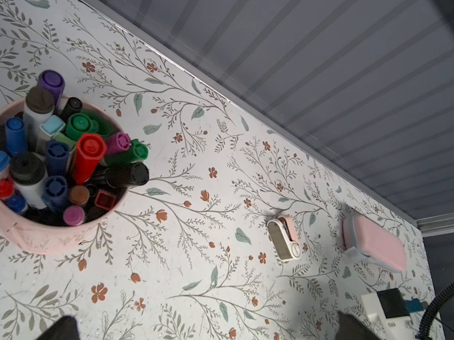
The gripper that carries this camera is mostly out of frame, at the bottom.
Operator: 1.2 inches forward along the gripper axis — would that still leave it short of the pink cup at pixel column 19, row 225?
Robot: yep
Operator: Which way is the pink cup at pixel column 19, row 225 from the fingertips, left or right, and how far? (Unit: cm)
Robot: 11.6 centimeters to the left, approximately.
